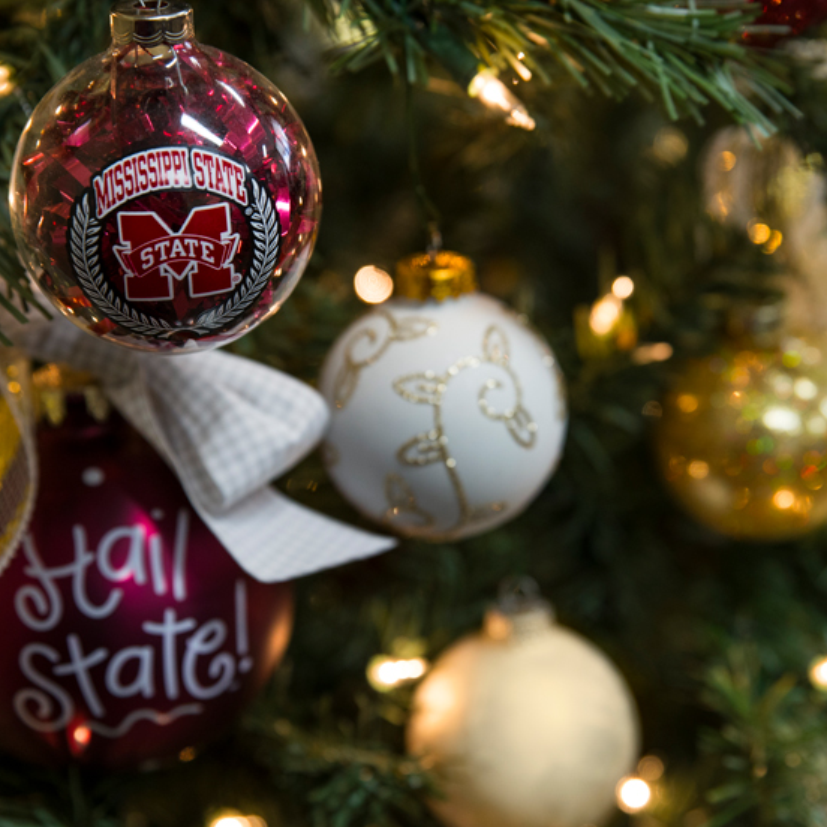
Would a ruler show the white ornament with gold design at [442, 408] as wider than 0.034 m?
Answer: Yes
